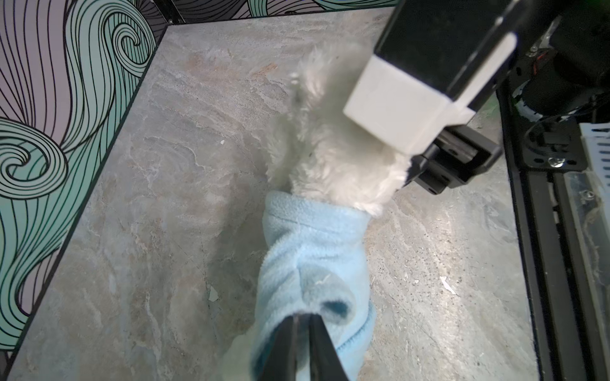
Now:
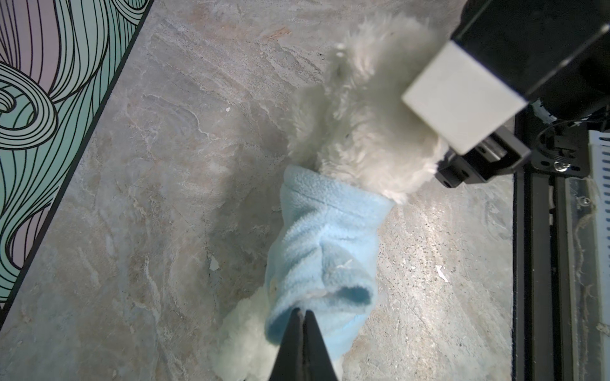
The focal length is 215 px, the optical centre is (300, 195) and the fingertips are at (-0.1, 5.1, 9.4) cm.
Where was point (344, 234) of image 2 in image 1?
[322, 253]
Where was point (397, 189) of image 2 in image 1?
[367, 200]
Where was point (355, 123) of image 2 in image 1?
[316, 141]
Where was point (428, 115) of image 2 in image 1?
[367, 123]
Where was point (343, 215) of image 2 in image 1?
[317, 232]
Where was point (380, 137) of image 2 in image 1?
[341, 152]
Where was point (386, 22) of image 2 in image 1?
[332, 48]
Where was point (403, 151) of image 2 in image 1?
[365, 162]
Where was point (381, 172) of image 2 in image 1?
[347, 185]
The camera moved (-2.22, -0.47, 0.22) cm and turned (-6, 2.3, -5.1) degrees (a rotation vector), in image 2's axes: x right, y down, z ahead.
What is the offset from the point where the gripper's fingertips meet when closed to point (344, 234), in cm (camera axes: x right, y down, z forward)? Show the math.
Same point in image 1: (322, 253)
Lens distortion: small
With the camera's turn undone = (322, 253) rotated by (6, -2.3, 5.1) degrees = (309, 231)
Disparity in x = 309 − 344 = -35 px
Pixels from centre = 309 − 300 = 9 px
Depth = (focal length × move right − pixels from centre × move ahead) ÷ disparity = (215 × (-2.22) − 9 × 0.22) ÷ (-35) = (-477.3 − 1.98) ÷ (-35) = -479.28 ÷ (-35) = 13.7 cm
Right of the camera ≈ 2.8 cm
Down from the camera ≈ 2.3 cm
From the fingertips = (right, down, depth) − fingertips = (2.8, 2.3, 13.7) − (-0.1, 5.1, 9.4) = (2.9, -2.8, 4.3) cm
Between the fingers? no
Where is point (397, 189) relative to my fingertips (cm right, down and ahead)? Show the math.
Same point in image 1: (367, 200)
Lens distortion: small
With the camera's turn undone = (367, 200) rotated by (6, -2.3, 5.1) degrees = (358, 183)
Disparity in x = 358 − 397 = -39 px
Pixels from centre = 358 − 300 = 58 px
Depth = (focal length × move right − pixels from centre × move ahead) ÷ disparity = (215 × (-2.22) − 58 × 0.22) ÷ (-39) = (-477.3 − 12.76) ÷ (-39) = -490.06 ÷ (-39) = 12.6 cm
Right of the camera = (x − centre x) × depth ÷ focal length = (397 − 300) × 12.6 ÷ 215 = 5.7 cm
Down from the camera = (y − centre y) × depth ÷ focal length = (189 − 195) × 12.6 ÷ 215 = -0.4 cm
From the fingertips = (right, down, depth) − fingertips = (5.7, -0.4, 12.6) − (-0.1, 5.1, 9.4) = (5.8, -5.5, 3.2) cm
Between the fingers? no
